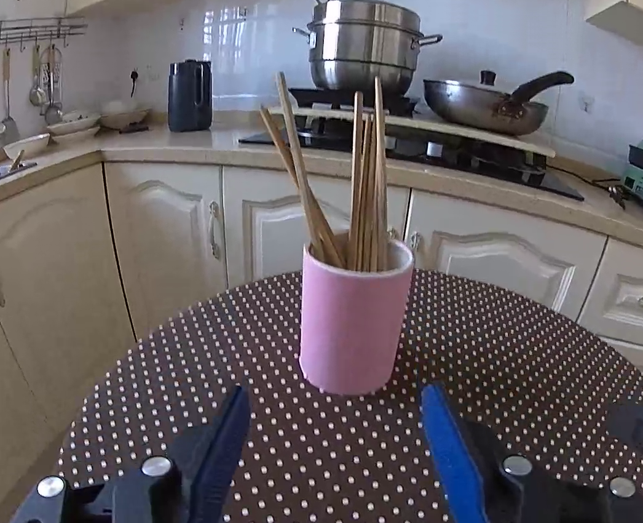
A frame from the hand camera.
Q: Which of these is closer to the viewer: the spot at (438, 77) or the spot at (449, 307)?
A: The spot at (449, 307)
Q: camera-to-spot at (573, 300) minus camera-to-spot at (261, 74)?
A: -607 millimetres
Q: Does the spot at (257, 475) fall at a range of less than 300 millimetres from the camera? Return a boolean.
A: True
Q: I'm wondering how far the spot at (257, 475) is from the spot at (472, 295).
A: 338 millimetres
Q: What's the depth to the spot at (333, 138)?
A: 886 millimetres
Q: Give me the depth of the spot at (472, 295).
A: 443 millimetres
